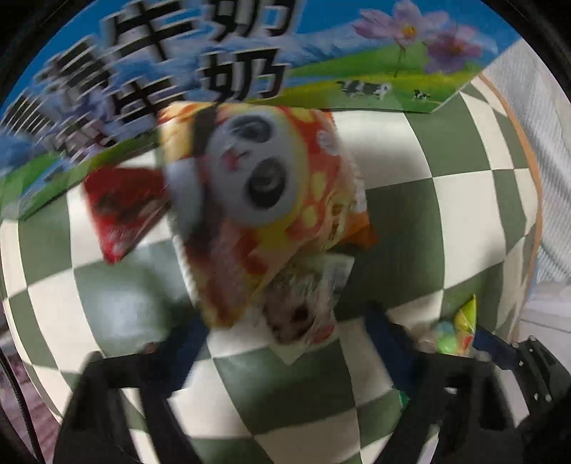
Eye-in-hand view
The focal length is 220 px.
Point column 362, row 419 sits 110 mm from the camera.
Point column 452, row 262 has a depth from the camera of 109 mm.
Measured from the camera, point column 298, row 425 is 107 mm away.
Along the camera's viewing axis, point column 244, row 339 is 104 mm out.
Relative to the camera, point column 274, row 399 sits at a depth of 106 mm.
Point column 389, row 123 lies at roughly 106 mm from the camera.
